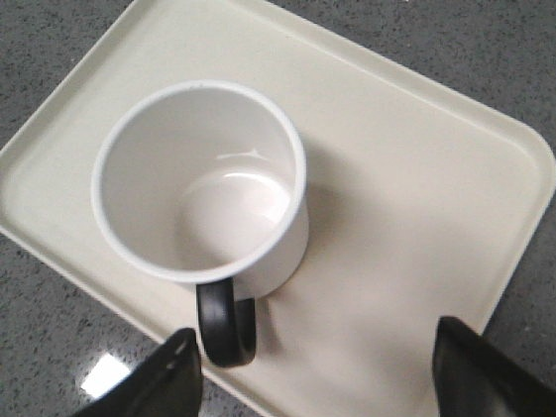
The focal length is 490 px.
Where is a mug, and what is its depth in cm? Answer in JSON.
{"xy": [196, 190], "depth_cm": 30.3}
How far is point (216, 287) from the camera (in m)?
0.203
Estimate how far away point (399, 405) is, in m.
0.259
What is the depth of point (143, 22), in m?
0.345
